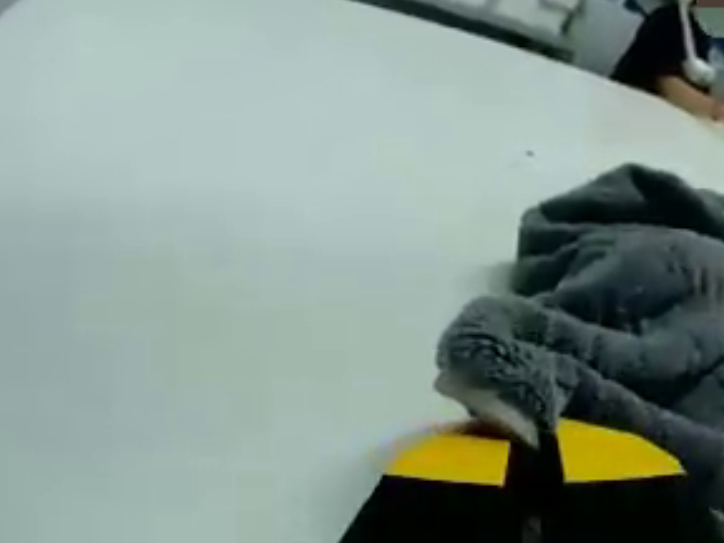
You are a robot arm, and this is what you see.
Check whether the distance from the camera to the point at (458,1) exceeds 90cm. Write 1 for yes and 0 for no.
1
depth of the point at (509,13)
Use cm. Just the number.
217
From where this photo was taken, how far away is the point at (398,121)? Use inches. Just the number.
16
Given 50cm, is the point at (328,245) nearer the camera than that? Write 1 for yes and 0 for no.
1
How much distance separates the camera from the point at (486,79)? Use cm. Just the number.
66
